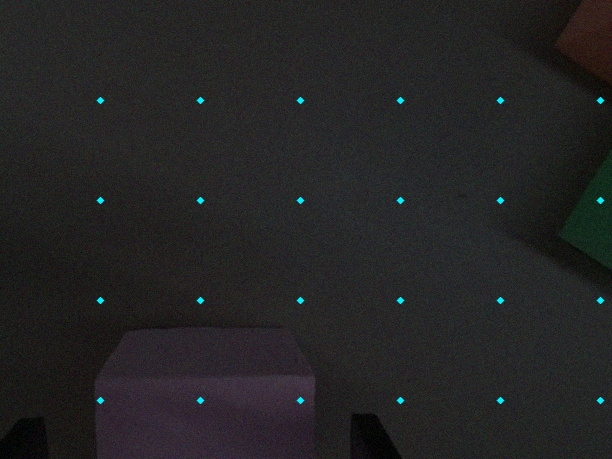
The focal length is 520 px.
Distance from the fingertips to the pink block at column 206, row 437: 2 cm.
